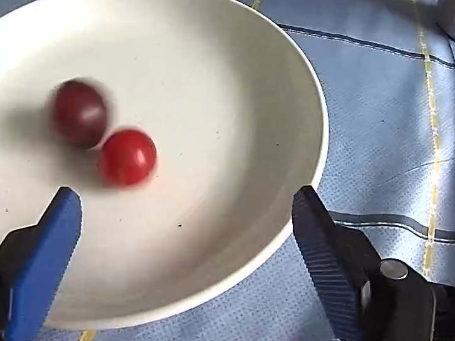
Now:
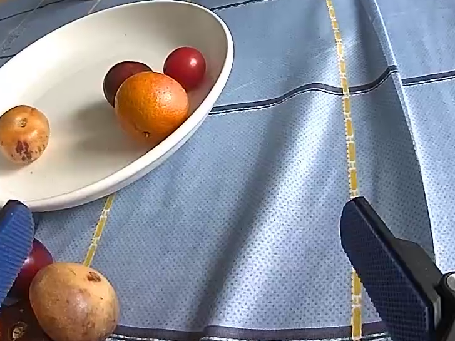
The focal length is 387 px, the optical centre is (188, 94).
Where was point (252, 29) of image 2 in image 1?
[337, 86]
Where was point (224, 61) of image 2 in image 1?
[317, 160]
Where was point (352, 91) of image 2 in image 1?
[438, 236]
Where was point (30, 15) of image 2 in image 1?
out of view
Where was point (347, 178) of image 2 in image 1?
out of view
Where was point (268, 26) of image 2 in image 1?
[357, 89]
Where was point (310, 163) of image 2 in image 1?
hidden
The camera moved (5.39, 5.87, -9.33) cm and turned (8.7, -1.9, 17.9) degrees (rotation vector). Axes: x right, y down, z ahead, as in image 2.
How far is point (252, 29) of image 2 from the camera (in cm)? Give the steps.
In image 1: (337, 86)
Lens distortion: too large to triangulate
Depth ≈ 35.3 cm
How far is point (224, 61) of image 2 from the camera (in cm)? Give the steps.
In image 1: (317, 160)
Lens distortion: too large to triangulate
Depth ≈ 26.4 cm
